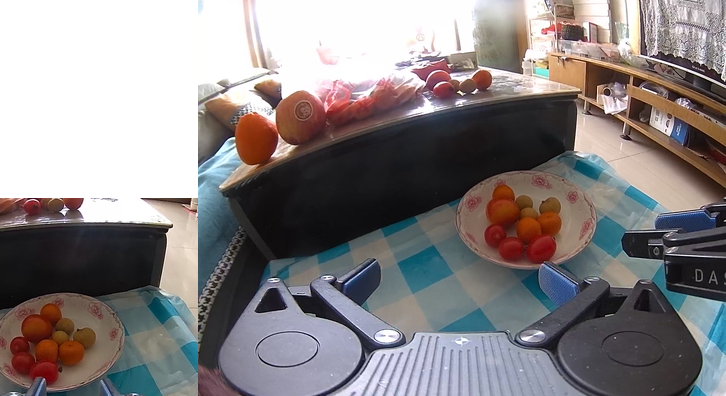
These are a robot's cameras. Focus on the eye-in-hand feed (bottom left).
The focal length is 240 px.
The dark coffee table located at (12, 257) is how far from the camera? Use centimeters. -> 34.1 centimeters
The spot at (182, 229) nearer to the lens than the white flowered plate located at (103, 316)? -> no
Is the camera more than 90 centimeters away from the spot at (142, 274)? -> no
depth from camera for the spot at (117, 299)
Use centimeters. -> 39.3 centimeters
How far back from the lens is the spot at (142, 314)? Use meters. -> 0.366 meters
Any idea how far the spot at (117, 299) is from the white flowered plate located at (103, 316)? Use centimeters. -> 7.1 centimeters
